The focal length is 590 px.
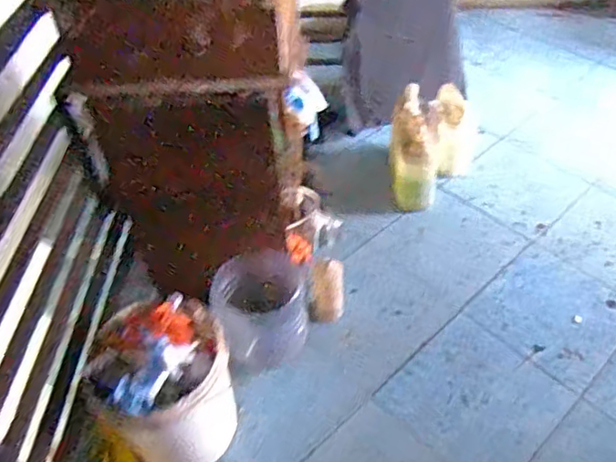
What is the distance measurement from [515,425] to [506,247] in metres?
0.608

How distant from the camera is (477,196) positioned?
80.30 inches

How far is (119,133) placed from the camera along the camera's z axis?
4.777ft

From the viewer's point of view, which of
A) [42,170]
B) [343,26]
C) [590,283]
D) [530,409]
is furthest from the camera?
[343,26]

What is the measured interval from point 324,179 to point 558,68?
1.265 metres

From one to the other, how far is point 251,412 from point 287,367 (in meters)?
0.149

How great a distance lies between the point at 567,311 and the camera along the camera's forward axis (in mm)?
1723

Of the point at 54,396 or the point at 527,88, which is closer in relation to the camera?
the point at 54,396

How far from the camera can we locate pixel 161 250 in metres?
1.568

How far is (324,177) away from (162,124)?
3.047 feet

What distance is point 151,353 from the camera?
4.198ft

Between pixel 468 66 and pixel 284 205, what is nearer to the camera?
pixel 284 205

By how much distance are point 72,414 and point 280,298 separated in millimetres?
583

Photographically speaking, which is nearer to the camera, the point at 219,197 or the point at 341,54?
the point at 219,197

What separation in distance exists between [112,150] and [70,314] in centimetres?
41.5

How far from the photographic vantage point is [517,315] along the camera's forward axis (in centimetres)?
172.7

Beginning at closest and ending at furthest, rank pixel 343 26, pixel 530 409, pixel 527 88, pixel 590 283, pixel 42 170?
pixel 42 170 → pixel 530 409 → pixel 590 283 → pixel 343 26 → pixel 527 88

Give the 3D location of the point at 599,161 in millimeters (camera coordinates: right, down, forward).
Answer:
(1076, -258, 2116)

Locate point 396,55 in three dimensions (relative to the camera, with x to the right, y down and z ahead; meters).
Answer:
(0.341, -0.676, 2.222)

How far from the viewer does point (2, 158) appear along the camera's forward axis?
1132 millimetres

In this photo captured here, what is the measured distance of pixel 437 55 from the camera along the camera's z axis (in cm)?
227.1

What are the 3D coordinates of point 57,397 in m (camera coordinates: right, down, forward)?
(-0.541, 0.360, 1.301)

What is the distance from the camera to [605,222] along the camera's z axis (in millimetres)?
1936
